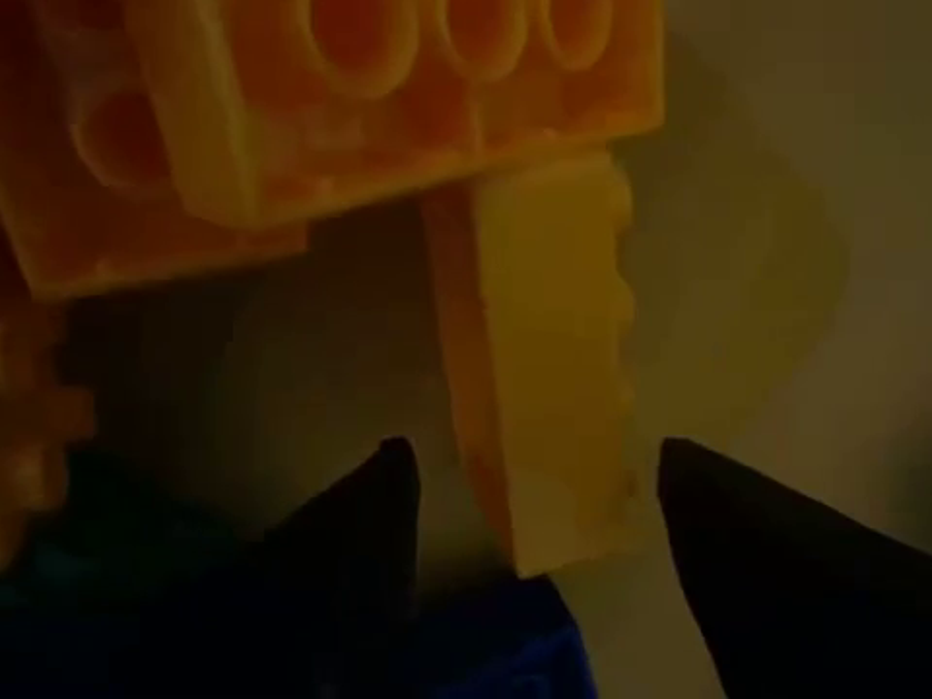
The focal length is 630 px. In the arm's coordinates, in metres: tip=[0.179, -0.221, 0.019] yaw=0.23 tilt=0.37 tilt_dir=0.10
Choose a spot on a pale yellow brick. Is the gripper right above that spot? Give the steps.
Pale yellow brick: pixel (540, 360)
Where the gripper would land: (544, 464)
Offset right in the picture ≈ -0.006 m
Offset up in the picture ≈ 0.024 m
Picture right, in the arm's axes = (cos(yaw), sin(yaw)) = (cos(0.23), sin(0.23)) = (0.974, 0.228)
Picture up, in the arm's axes = (-sin(yaw), cos(yaw)) = (-0.228, 0.974)
Move = offset right × picture right + offset up × picture up = -0.006 × (0.974, 0.228) + 0.024 × (-0.228, 0.974) = (-0.011, 0.022) m
Target = tip + move = (0.179, -0.221) + (-0.011, 0.022) = (0.168, -0.199) m
Length of the move = √((-0.011)² + 0.022²) = 0.025 m
Lined up (within 0.02 m)? 0.025 ≥ 0.02, so no
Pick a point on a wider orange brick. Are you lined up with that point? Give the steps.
Wider orange brick: pixel (395, 98)
Where the gripper would land: (544, 464)
Offset right in the picture ≈ -0.026 m
Offset up in the picture ≈ 0.060 m
Picture right, in the arm's axes = (cos(yaw), sin(yaw)) = (cos(0.23), sin(0.23)) = (0.974, 0.228)
Picture up, in the arm's axes = (-sin(yaw), cos(yaw)) = (-0.228, 0.974)
Move = offset right × picture right + offset up × picture up = -0.026 × (0.974, 0.228) + 0.060 × (-0.228, 0.974) = (-0.039, 0.053) m
Target = tip + move = (0.179, -0.221) + (-0.039, 0.053) = (0.140, -0.168) m
Length of the move = √((-0.039)² + 0.053²) = 0.066 m
Lined up (within 0.02 m)? 0.066 ≥ 0.02, so no
